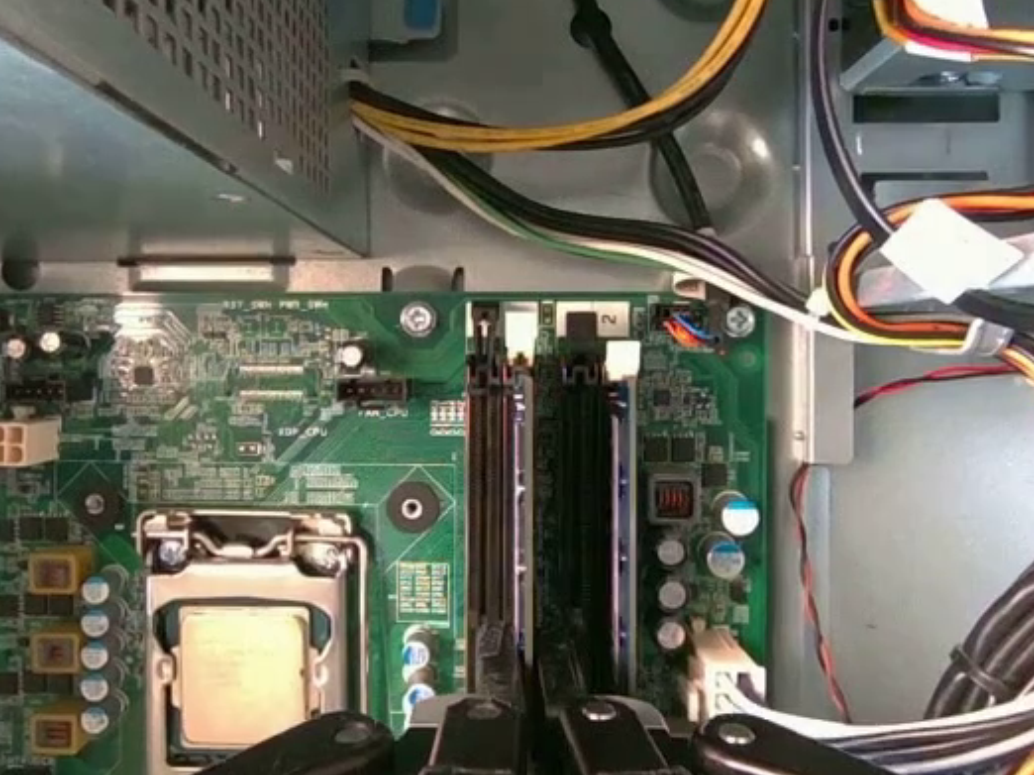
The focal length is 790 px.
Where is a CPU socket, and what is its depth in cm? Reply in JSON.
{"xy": [256, 647], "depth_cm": 17.6}
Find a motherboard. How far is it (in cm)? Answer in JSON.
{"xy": [159, 528], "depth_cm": 17.9}
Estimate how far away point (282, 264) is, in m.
0.187
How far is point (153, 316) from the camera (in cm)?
18.4
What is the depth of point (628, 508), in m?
0.147
